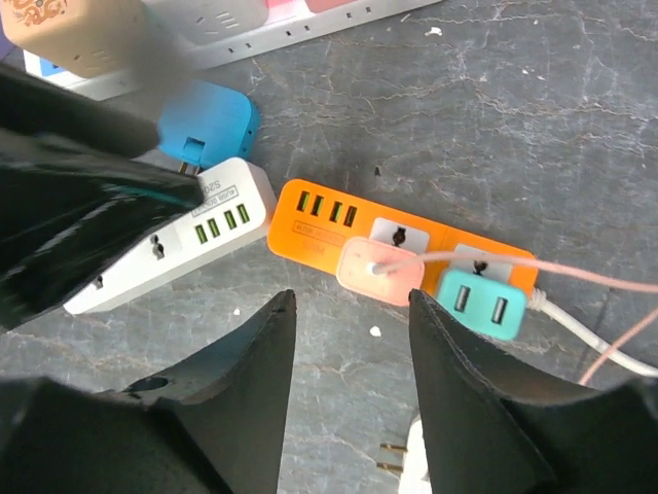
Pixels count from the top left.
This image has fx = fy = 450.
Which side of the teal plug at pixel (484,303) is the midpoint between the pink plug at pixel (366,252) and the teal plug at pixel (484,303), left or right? left
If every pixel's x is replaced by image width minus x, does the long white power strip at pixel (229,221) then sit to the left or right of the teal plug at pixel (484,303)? right
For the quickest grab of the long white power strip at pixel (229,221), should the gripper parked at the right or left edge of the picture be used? left
